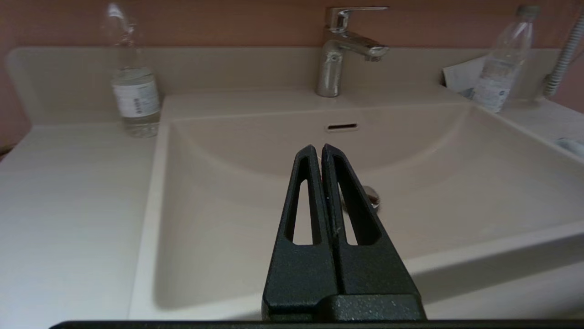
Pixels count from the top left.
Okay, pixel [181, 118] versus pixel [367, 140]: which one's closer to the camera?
Pixel [181, 118]
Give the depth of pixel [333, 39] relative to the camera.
51.7 centimetres
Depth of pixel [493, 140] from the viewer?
54.4 centimetres
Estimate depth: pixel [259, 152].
52.3 centimetres
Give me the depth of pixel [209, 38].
53.3 centimetres
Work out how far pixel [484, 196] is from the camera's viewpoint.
49.4 centimetres
